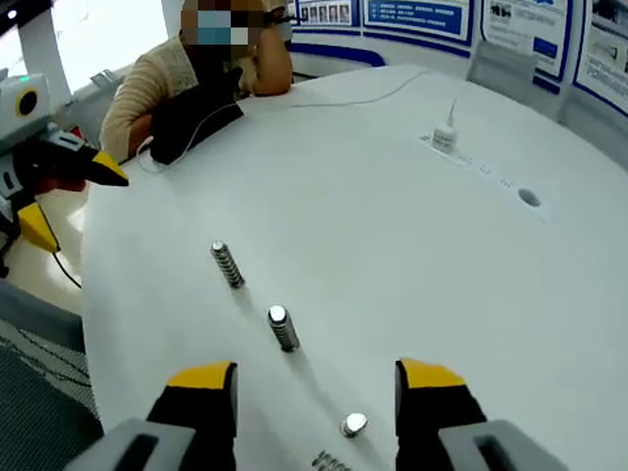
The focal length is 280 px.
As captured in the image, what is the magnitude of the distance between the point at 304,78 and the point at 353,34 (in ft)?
4.021

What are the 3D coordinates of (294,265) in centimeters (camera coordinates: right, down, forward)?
(-2.0, 3.0, 27.7)

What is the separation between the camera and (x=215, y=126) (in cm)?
53.6

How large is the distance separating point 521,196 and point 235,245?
1.333 ft

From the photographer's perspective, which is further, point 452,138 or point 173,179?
point 173,179

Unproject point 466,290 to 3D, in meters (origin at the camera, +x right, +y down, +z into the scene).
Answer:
(0.148, 0.054, 0.237)

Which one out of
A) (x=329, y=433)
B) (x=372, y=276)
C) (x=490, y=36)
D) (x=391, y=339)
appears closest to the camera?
(x=329, y=433)

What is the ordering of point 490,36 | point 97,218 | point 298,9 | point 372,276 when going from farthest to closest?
point 298,9 > point 490,36 > point 97,218 > point 372,276

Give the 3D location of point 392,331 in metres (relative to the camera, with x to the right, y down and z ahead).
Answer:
(0.067, 0.081, 0.218)

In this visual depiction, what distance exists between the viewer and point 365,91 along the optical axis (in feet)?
2.140

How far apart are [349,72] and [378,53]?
77.95 inches

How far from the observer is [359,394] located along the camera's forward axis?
0.184 m

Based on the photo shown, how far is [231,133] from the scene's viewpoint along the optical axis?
52.1 centimetres

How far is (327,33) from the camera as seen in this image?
259.9 cm

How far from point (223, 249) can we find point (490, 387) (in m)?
0.256

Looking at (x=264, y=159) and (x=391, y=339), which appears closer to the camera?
(x=391, y=339)

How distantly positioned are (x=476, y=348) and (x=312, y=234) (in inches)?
8.08

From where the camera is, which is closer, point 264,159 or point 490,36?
point 264,159

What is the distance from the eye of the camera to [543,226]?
28.2cm

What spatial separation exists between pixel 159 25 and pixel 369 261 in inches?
177.95

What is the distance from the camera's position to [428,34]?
5.608ft

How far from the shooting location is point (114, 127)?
0.453 meters

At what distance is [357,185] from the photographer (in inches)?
14.19
